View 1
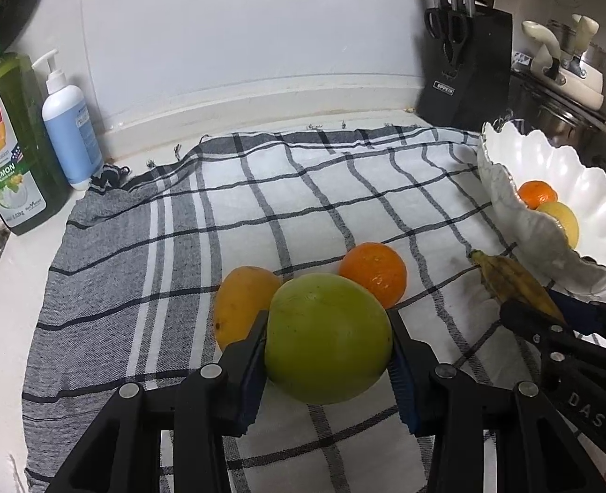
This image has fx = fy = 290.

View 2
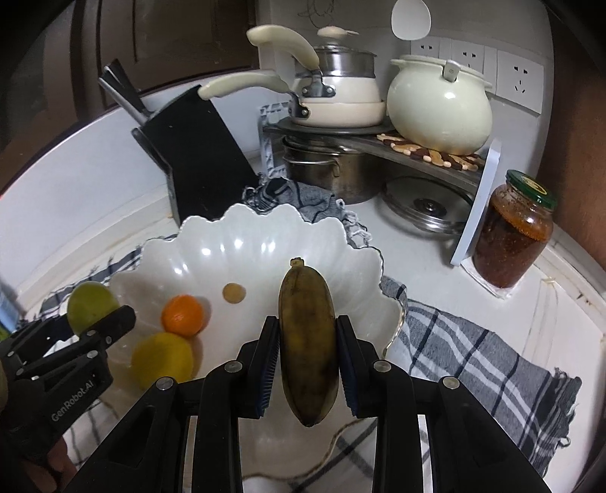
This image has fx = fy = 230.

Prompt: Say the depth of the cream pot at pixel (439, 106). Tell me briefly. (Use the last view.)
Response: Around 20.0 centimeters.

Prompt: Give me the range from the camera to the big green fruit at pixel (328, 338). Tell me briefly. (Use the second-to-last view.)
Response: Approximately 8.0 centimeters.

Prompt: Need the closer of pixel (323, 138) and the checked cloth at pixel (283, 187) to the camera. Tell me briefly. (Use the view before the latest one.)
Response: Looks like the checked cloth at pixel (283, 187).

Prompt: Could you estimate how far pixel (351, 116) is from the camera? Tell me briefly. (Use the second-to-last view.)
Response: Maybe 41.1 centimeters.

